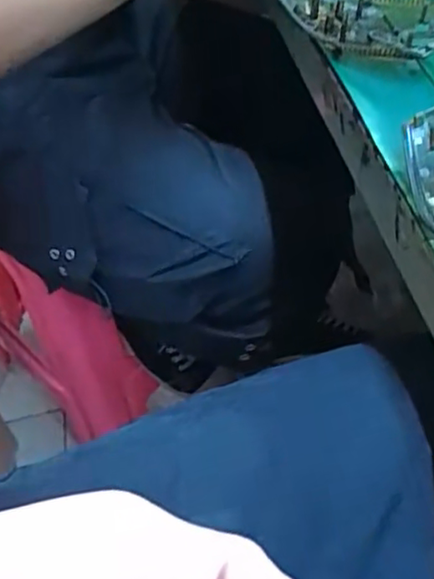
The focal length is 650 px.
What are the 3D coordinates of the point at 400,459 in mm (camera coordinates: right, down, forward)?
(90, 83, 314)

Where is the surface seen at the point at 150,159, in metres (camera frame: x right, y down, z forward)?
(-0.057, -0.111, 0.551)

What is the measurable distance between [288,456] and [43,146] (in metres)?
0.341

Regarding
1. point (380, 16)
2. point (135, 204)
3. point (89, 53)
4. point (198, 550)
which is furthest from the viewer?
point (89, 53)

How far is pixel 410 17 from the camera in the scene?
1.289 ft

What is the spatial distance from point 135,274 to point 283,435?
0.874 feet

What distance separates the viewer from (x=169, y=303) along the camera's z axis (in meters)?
0.589

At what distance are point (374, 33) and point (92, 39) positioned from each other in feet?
1.144

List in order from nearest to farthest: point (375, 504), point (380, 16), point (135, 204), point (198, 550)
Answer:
point (198, 550) → point (375, 504) → point (380, 16) → point (135, 204)

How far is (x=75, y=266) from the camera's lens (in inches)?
23.38

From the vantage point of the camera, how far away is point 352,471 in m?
0.316

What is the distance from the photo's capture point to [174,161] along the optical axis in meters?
0.557

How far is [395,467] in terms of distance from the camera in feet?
1.026

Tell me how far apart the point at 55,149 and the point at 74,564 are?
430 mm

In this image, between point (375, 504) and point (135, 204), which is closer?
point (375, 504)

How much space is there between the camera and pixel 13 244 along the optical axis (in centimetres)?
64.4

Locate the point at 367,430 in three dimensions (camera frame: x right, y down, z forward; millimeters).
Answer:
(76, 71, 326)

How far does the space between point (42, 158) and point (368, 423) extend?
0.354m

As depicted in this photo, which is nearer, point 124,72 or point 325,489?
point 325,489

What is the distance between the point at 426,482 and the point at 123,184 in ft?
1.113

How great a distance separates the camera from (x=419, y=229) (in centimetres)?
30.4

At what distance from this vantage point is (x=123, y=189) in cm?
53.6

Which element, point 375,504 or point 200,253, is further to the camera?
point 200,253
